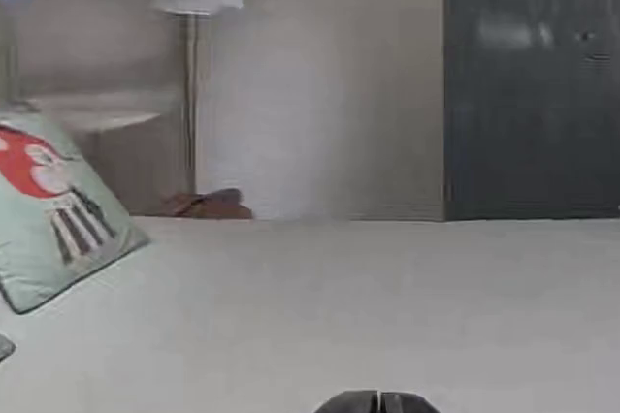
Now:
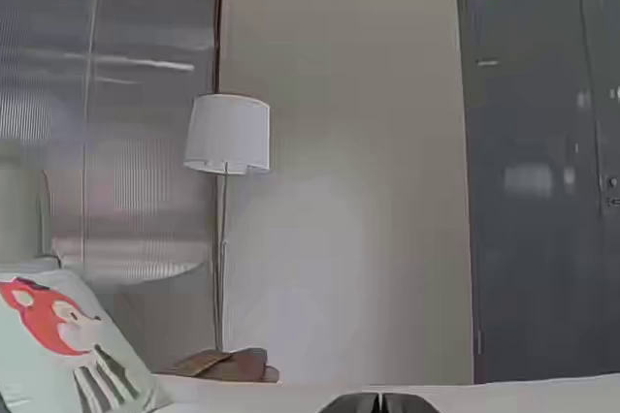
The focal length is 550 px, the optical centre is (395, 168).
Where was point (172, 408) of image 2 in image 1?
[151, 248]
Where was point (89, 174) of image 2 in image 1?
[57, 19]
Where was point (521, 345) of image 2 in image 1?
[492, 188]
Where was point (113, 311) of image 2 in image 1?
[87, 151]
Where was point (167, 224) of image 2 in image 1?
[138, 64]
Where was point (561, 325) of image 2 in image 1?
[530, 174]
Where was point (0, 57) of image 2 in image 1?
out of view
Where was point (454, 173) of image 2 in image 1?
[429, 16]
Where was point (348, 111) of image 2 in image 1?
out of view
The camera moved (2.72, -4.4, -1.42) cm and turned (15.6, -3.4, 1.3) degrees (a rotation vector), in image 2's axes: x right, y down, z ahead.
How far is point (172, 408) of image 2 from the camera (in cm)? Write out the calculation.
Match in image 1: (151, 248)
Lens distortion: too large to triangulate
Estimated depth ≈ 106.6 cm
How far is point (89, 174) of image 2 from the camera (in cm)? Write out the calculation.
Match in image 1: (57, 19)
Lens distortion: too large to triangulate
Estimated depth ≈ 179.0 cm
